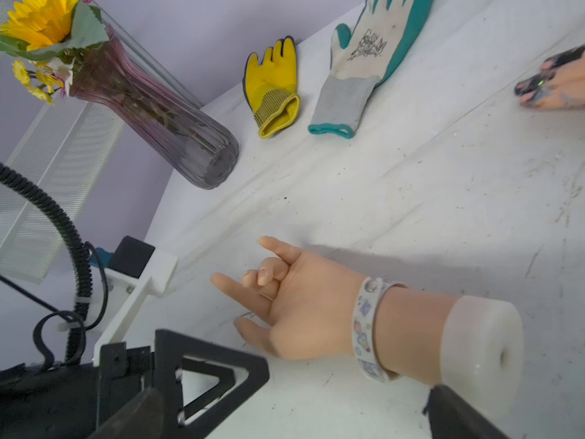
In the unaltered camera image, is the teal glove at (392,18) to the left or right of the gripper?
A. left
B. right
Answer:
B
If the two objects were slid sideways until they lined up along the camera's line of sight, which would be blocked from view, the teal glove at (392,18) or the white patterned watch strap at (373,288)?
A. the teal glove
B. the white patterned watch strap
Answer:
A
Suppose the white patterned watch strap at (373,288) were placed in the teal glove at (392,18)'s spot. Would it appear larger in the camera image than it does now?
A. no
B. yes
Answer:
A
